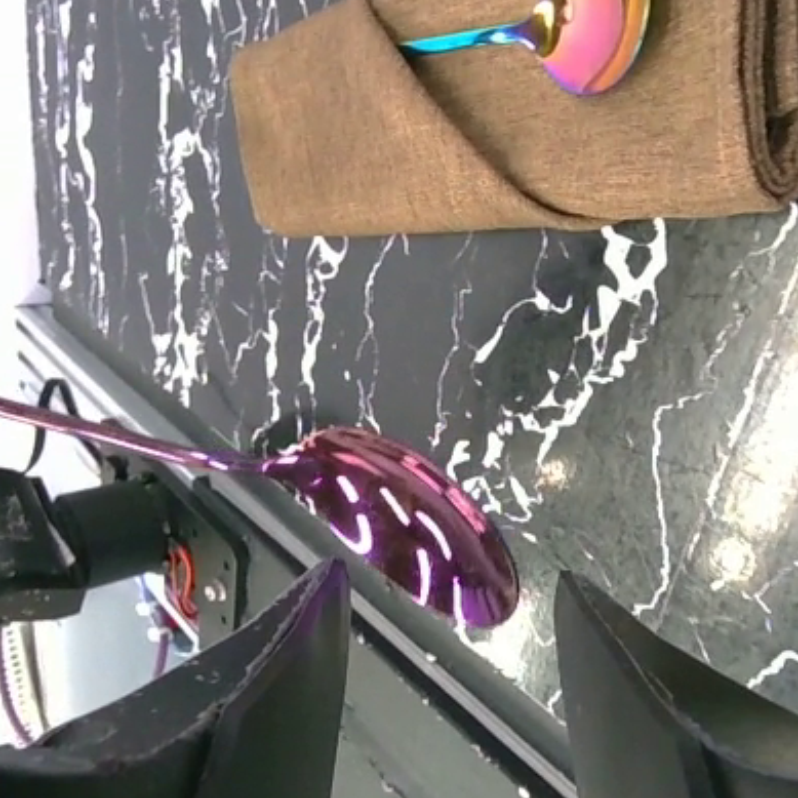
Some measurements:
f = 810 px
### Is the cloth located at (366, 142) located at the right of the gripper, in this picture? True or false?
False.

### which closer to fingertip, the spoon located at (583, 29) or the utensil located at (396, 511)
utensil

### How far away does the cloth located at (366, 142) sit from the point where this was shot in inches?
11.2

